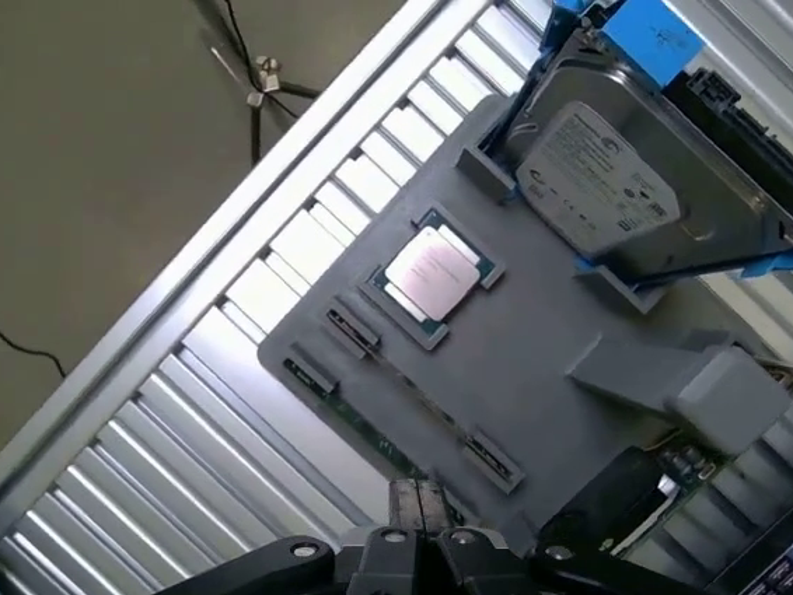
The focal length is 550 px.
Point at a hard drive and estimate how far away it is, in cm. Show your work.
Pixel: (612, 161)
Edges: (529, 101), (749, 259)
Apparent span = sqrt((749 - 529)^2 + (259 - 101)^2) = 271 px
Real span ≈ 10.1 cm
Distance from the camera = focal length * real span / apparent span = 550 * 10.1 / 271 = 20.5 cm
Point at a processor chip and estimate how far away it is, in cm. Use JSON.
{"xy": [430, 273], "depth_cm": 30.7}
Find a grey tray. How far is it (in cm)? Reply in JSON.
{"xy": [556, 322], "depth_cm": 31.9}
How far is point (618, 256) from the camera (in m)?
0.275
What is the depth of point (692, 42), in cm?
16.1
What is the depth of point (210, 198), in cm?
112.4
